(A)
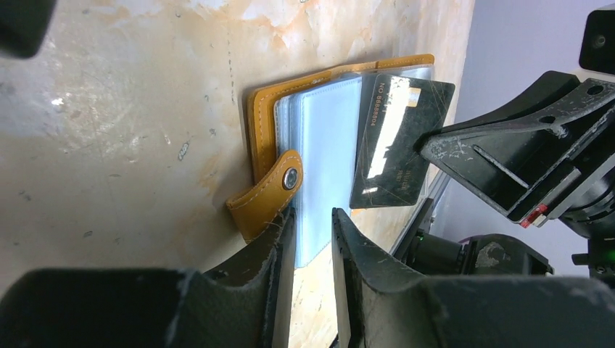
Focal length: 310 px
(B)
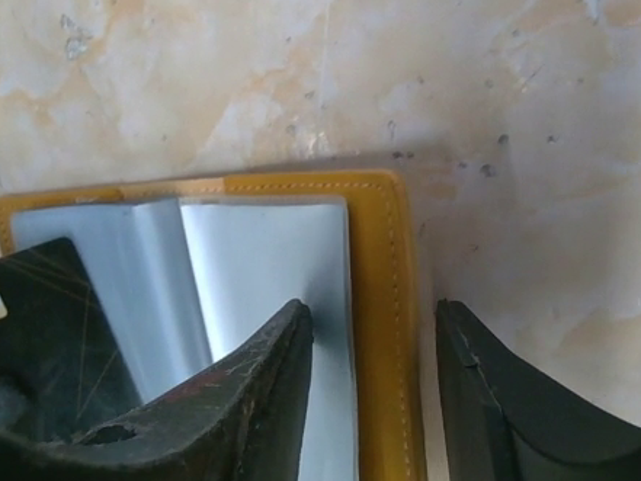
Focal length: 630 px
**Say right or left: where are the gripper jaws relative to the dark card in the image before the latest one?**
Left

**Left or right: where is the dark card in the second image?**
Left

